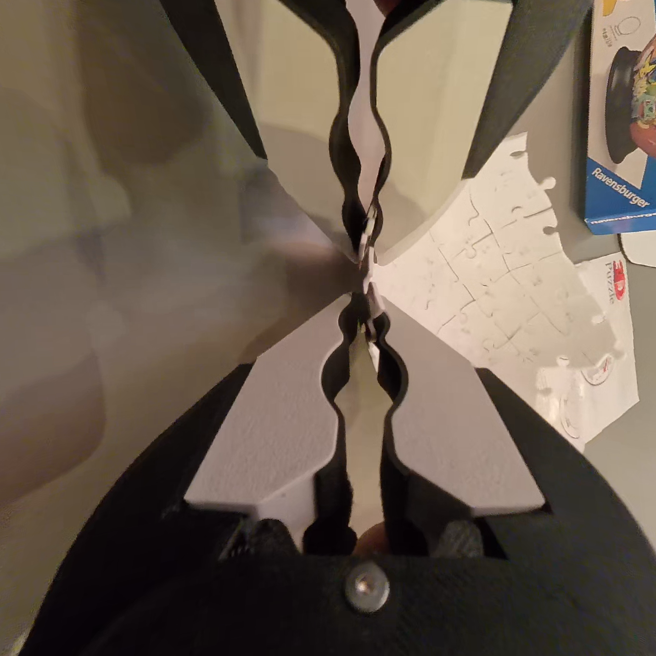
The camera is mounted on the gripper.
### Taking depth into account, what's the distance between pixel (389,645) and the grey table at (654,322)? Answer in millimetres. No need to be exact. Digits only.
453

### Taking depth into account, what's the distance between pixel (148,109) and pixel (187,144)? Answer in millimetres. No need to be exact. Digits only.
16

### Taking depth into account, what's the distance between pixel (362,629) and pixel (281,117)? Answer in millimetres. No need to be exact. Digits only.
113

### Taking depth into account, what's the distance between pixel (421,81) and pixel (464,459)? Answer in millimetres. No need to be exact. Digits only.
85

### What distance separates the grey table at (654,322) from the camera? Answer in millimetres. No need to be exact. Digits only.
349

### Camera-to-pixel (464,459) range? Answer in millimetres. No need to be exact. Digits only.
69

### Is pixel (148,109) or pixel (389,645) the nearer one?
pixel (389,645)

